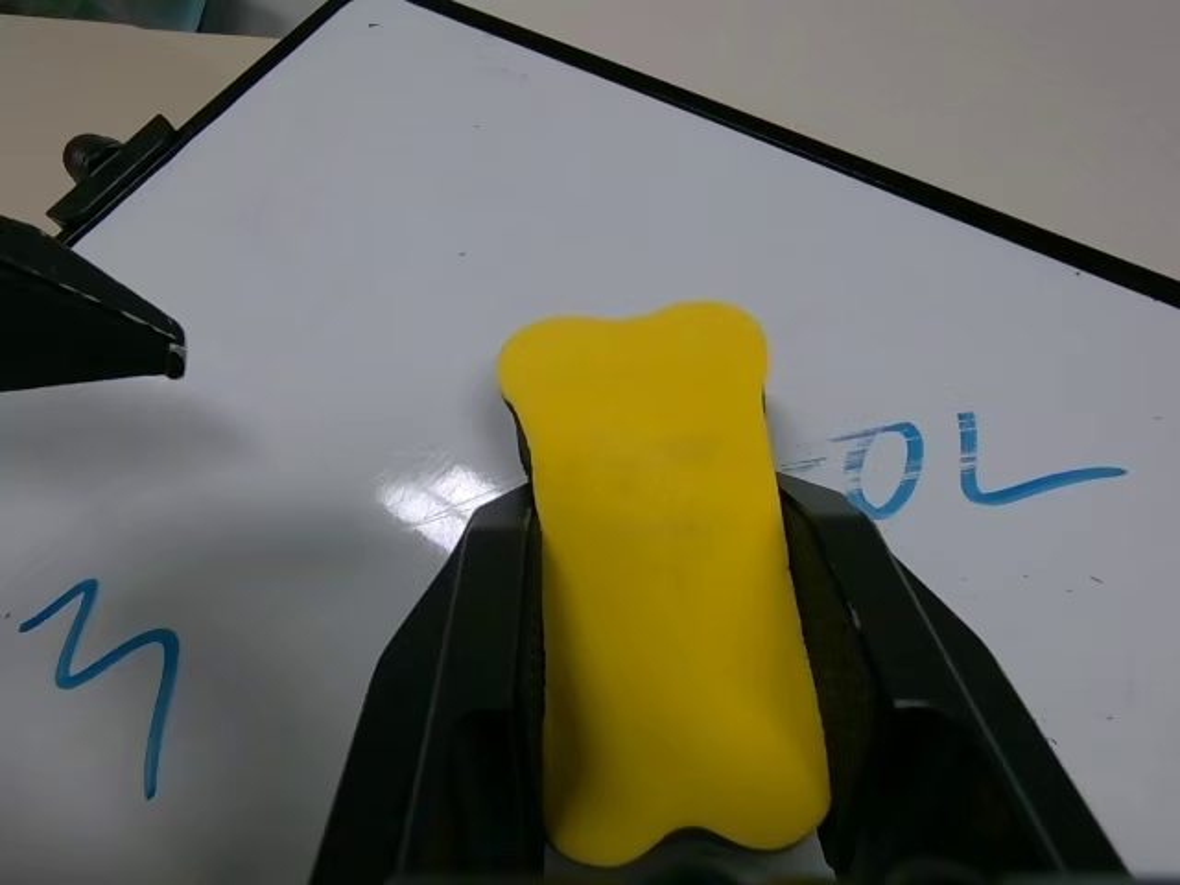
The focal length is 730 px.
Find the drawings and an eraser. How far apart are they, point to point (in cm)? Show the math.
Drawings: at (970, 471), depth ~ 11.0 cm
Eraser: at (664, 589), depth ~ 8.5 cm
Offset across the image ~ 5.1 cm
Depth offset = 11.0 - 8.5 = 2.5 cm
Total distance = sqrt(offset across the image**2 + depth offset**2) = sqrt(5.1**2 + 2.5**2) = 5.7 cm
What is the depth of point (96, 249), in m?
0.151
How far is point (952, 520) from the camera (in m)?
0.108
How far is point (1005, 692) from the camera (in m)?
0.064
